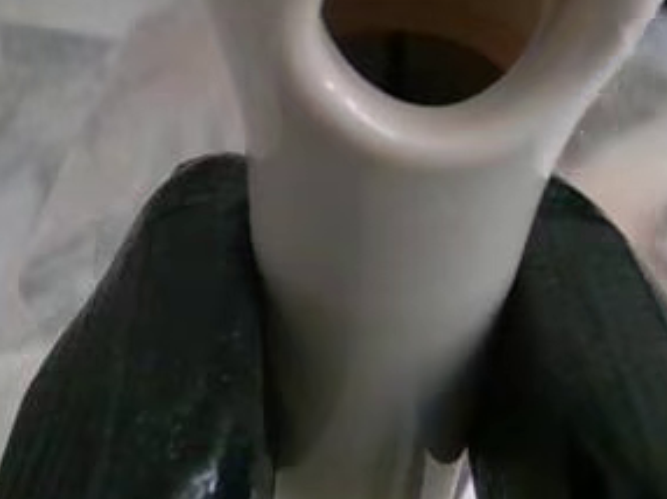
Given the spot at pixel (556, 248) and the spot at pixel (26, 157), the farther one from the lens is the spot at pixel (26, 157).
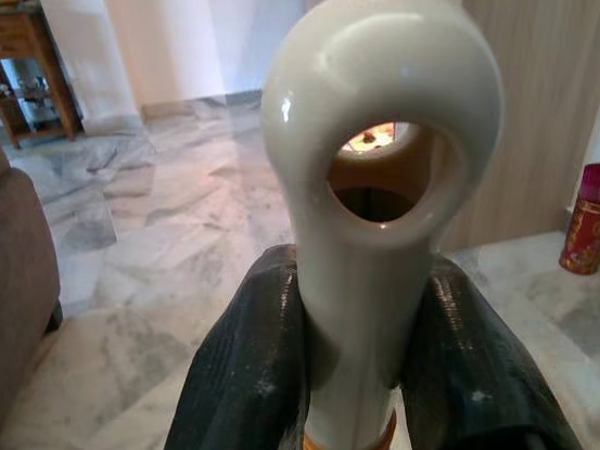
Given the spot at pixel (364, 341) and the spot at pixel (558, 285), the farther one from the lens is the spot at pixel (558, 285).
